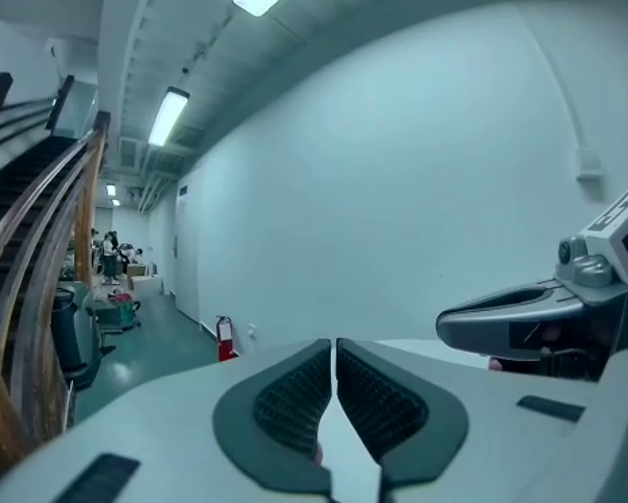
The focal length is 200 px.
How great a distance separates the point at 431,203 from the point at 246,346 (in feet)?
5.67

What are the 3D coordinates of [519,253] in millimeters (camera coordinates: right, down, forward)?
(657, 14, 476)

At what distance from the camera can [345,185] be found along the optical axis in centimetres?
96.4

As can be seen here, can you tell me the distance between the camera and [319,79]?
3.554ft

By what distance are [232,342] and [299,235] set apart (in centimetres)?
135.1

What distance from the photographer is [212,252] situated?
6.920 ft

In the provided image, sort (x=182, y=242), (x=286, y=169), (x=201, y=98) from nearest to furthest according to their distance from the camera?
1. (x=286, y=169)
2. (x=201, y=98)
3. (x=182, y=242)

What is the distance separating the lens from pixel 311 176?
44.04 inches

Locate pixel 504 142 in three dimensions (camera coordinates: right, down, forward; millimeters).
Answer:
(655, -377, 481)

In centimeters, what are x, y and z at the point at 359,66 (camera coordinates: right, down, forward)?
(23.5, -103.2, 87.8)

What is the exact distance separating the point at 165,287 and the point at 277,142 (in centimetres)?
466.5

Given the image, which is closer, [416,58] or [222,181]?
[416,58]

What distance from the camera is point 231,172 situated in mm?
1853

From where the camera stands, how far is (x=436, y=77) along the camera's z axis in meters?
0.62

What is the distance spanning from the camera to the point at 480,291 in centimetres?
56.6

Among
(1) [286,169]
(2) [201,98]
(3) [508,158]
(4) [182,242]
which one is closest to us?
(3) [508,158]

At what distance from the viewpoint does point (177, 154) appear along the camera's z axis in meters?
2.90

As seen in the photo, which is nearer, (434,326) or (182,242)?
(434,326)

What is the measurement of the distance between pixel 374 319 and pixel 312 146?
996 mm

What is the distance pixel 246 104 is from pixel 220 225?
1241 mm

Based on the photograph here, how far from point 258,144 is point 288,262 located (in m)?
1.02

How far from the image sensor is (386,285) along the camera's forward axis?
2.686ft
